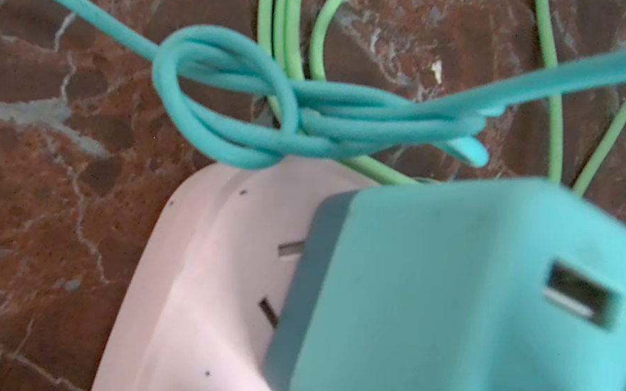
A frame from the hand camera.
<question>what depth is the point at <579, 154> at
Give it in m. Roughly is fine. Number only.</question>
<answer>0.21</answer>
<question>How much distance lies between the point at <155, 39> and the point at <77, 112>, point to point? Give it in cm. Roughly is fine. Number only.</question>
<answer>3</answer>
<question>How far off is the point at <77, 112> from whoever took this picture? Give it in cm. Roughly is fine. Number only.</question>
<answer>10</answer>
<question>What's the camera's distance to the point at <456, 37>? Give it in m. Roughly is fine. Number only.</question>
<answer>0.18</answer>
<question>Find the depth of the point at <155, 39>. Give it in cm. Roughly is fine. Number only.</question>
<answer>11</answer>
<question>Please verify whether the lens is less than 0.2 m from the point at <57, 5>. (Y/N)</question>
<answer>Y.</answer>
